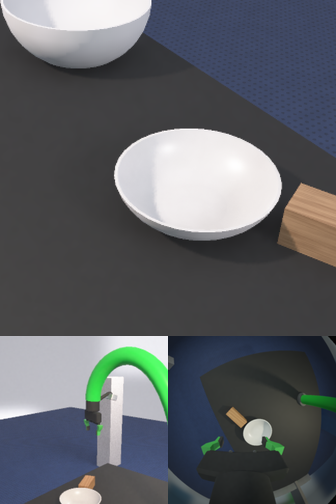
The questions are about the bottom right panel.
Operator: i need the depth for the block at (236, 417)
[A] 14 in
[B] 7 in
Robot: A
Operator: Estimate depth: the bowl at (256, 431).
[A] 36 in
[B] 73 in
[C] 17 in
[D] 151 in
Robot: C
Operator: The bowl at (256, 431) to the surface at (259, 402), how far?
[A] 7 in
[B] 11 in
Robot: A
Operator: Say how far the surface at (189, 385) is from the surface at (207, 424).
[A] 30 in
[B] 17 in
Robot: A
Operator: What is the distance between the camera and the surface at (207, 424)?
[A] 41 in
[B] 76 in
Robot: A
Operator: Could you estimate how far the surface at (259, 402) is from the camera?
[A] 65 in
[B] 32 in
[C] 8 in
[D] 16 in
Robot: D
